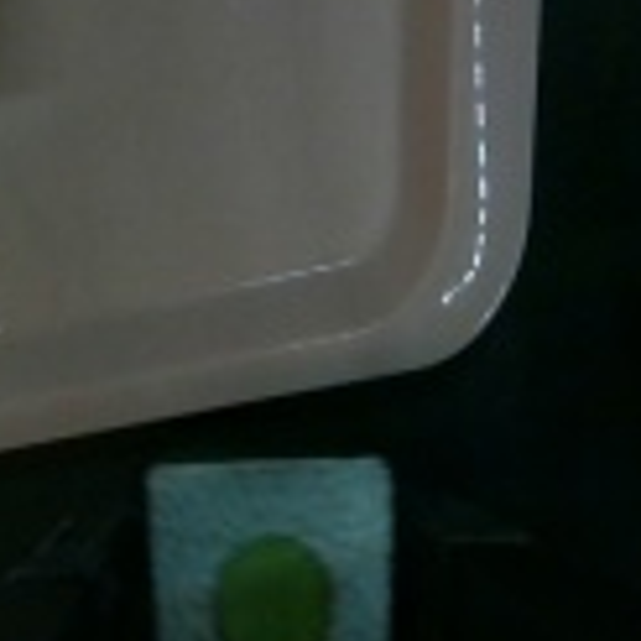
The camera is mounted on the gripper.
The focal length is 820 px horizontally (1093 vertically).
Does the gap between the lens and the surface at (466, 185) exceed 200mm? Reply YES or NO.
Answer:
NO.
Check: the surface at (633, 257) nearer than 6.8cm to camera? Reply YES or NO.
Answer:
NO.
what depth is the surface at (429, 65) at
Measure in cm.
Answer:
13.2cm.
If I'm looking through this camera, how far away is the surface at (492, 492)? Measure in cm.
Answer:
14.6cm.
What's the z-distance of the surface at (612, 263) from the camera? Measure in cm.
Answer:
14.3cm.
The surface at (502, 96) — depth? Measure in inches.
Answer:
5.2in.
